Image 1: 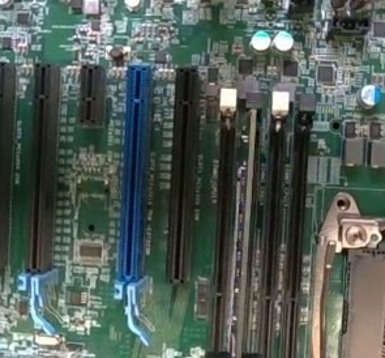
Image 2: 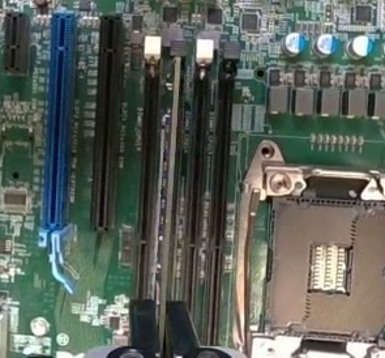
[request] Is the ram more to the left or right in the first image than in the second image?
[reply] Right
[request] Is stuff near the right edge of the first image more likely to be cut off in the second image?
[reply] No
